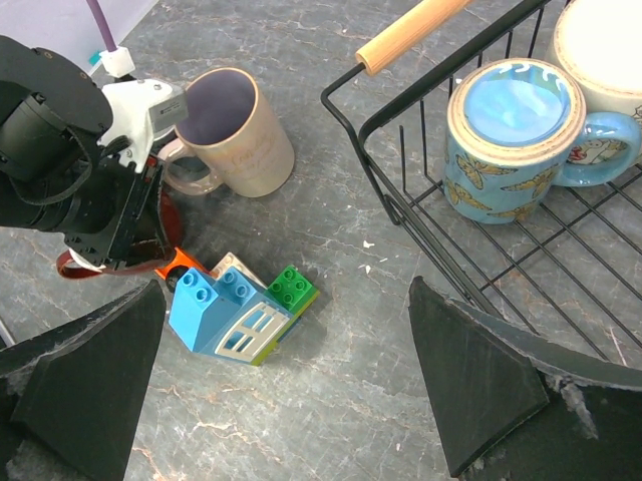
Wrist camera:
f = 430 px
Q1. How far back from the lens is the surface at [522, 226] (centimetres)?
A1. 38.2 centimetres

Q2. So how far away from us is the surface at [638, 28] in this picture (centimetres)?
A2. 29.4 centimetres

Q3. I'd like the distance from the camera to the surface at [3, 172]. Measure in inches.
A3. 9.6 inches

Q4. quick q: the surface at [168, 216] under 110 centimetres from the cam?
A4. yes

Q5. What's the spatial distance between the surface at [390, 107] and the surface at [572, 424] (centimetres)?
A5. 26.2 centimetres

